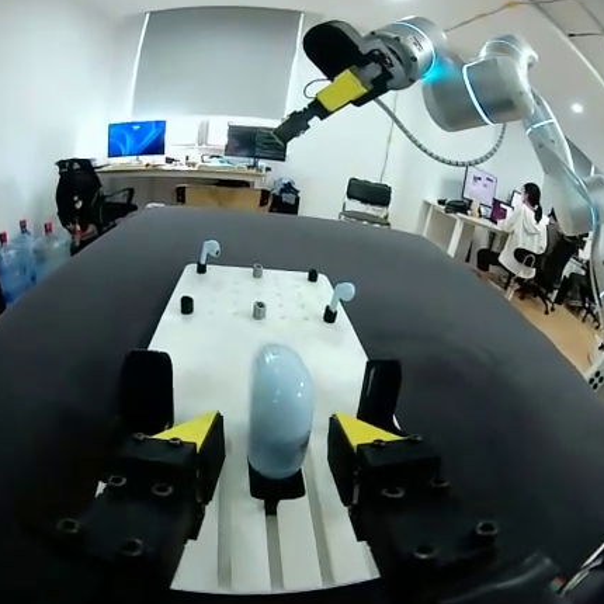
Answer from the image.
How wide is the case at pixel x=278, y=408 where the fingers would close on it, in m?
Just about 0.02 meters.
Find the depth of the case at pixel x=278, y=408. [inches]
Somewhere near 4 inches.
